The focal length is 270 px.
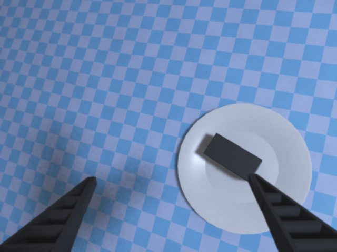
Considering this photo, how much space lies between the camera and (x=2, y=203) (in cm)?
57.0

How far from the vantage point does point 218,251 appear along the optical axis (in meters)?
0.414

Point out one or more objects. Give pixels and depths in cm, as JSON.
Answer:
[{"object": "plate", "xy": [227, 188], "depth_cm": 42.4}, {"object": "block", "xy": [233, 156], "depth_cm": 37.9}]

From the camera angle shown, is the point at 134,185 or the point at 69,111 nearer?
the point at 134,185

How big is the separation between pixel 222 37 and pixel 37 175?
459mm

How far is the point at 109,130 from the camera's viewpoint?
520 millimetres

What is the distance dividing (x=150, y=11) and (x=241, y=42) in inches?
7.86

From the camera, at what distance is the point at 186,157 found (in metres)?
0.443

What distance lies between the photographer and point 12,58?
647 mm

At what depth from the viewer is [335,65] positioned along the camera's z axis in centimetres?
41.2

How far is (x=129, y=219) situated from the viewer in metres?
0.472

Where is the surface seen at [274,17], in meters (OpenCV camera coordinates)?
(0.181, -0.187, 0.458)

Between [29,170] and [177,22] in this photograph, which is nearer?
[177,22]

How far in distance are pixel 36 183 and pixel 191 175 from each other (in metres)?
0.332

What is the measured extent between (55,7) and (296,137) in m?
0.594

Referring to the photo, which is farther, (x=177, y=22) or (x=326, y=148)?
(x=177, y=22)

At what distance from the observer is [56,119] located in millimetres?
567

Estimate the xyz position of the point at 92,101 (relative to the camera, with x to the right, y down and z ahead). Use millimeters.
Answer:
(-157, -51, 547)
